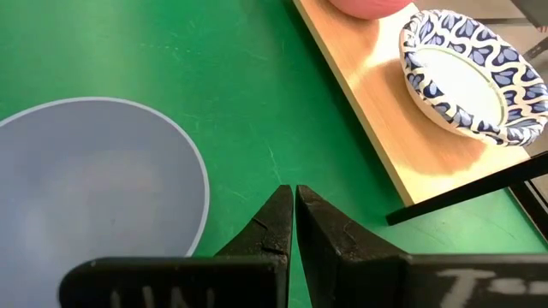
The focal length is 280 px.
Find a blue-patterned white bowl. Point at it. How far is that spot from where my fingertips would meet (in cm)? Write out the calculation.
Where the fingertips would meet: at (299, 200), depth ≈ 10.9 cm
Blue-patterned white bowl: at (443, 31), depth ≈ 33.8 cm
Forward = object depth - fingertip depth = 33.8 - 10.9 = 22.9 cm
Right of the fingertips ≈ 20.0 cm
Down from the fingertips ≈ -16.9 cm
Straight-line distance = √(forward² + right² + down²) = √(22.9² + 20.0² + (-16.9)²) = 34.8 cm
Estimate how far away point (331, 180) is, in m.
0.296
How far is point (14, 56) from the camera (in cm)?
27.4
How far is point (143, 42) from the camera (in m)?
0.319
